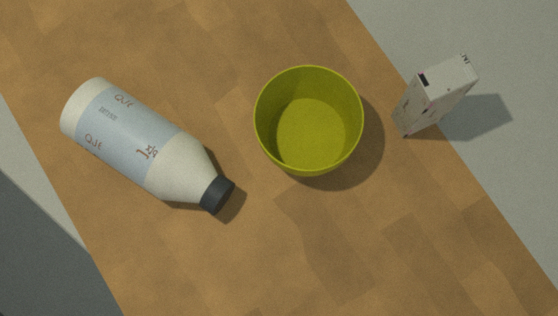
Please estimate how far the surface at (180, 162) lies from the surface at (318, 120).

About 5 in

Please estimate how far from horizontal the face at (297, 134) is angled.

About 0 degrees

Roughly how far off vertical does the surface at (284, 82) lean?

About 5 degrees

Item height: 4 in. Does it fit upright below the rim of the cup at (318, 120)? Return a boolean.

False

